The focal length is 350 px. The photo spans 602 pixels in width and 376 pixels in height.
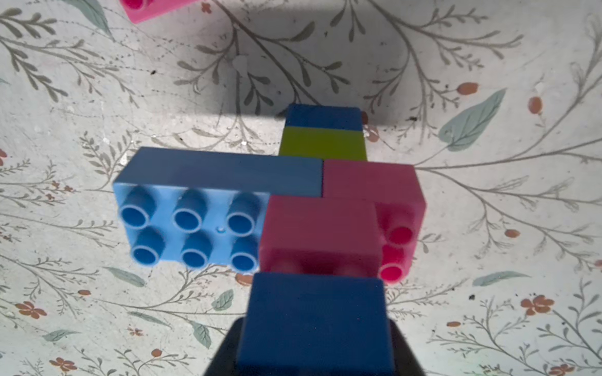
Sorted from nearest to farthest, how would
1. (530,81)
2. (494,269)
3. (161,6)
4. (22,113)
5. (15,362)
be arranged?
(161,6) → (530,81) → (22,113) → (494,269) → (15,362)

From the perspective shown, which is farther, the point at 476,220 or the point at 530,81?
the point at 476,220

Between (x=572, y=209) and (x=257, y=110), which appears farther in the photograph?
(x=572, y=209)

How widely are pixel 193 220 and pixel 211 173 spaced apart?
1.5 cm

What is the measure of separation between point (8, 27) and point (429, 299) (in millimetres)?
249

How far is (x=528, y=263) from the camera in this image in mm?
197

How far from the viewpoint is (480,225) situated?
183mm

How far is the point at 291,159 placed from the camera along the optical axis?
0.118 meters

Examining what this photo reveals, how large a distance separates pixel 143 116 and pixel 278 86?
6.4cm

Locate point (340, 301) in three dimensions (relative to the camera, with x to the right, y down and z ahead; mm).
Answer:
(9, 24, 83)

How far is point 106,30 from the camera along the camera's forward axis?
0.137m

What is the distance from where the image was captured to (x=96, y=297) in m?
0.241

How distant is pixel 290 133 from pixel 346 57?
0.123 feet

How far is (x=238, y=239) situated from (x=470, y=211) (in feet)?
0.405

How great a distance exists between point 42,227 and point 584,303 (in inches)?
12.70

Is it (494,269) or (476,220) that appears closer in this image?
(476,220)

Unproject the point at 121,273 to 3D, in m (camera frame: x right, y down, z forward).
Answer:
(-0.109, 0.047, 0.226)

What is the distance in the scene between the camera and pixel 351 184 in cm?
10.9

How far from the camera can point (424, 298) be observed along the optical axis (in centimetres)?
22.1

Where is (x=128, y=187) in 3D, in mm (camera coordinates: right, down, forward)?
(-53, -1, 111)

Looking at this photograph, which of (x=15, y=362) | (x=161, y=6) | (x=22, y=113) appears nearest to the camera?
(x=161, y=6)

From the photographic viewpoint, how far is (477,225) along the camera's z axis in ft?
0.600

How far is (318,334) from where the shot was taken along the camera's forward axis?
78mm
